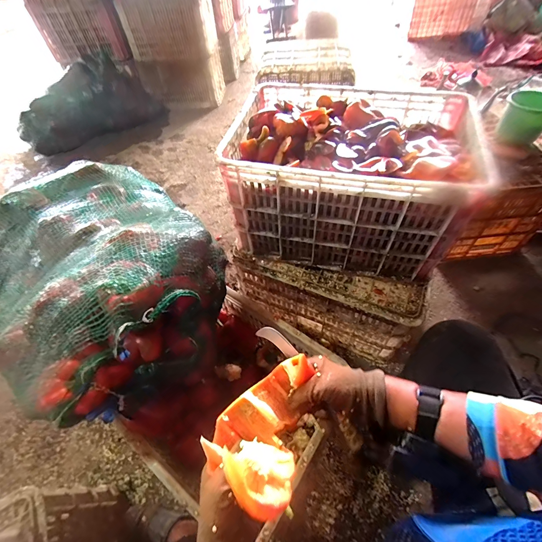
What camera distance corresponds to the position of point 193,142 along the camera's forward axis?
1.701m

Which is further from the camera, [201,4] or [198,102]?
[198,102]

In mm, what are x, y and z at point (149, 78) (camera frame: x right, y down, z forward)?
(-786, -1242, 1866)

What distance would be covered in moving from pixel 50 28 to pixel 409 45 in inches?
93.64

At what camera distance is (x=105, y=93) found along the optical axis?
1642mm

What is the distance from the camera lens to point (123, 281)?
45.7cm

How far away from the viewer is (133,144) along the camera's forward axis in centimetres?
171.8

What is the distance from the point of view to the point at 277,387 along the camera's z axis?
0.384 meters

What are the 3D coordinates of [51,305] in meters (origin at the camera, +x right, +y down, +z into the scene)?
(-0.346, 0.054, 0.457)

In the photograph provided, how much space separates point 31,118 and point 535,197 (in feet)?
7.807

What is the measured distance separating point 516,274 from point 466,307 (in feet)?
0.965

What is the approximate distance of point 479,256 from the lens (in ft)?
3.652

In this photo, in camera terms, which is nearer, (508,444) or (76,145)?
(508,444)

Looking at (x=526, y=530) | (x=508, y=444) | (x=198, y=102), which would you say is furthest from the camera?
(x=198, y=102)

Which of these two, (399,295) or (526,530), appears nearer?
(526,530)

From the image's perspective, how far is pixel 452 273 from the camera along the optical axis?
1072 millimetres

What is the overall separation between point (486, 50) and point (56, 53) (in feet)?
8.613

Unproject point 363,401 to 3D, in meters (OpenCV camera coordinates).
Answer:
(0.117, 0.164, 0.364)

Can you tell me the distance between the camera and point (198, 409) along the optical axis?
613 mm

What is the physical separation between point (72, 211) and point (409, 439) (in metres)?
0.747

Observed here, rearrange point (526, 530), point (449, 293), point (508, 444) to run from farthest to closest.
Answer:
1. point (449, 293)
2. point (508, 444)
3. point (526, 530)

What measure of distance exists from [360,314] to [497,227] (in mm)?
713

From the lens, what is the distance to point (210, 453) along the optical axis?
0.332 meters
